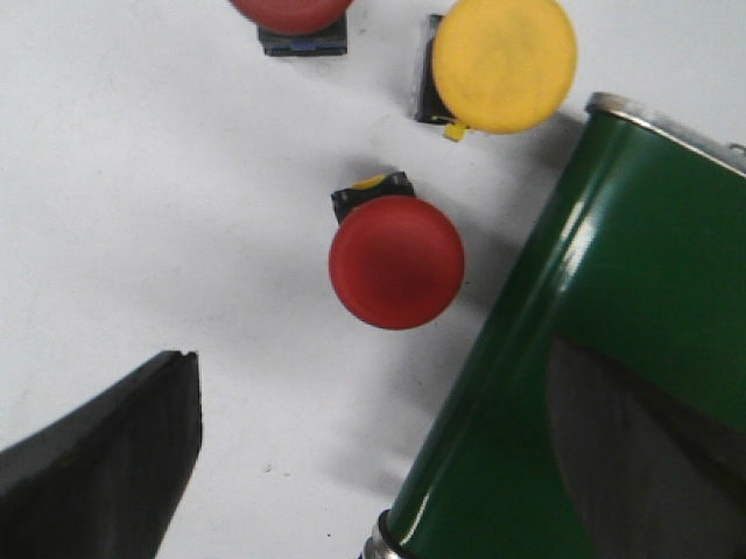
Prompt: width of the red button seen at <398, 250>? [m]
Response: Around 0.038 m across.

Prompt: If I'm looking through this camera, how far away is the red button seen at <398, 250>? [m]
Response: Estimated at 0.160 m.

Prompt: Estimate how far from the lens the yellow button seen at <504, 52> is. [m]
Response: 0.150 m.

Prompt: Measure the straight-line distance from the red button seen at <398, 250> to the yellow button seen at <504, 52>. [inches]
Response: About 2.3 in apart.

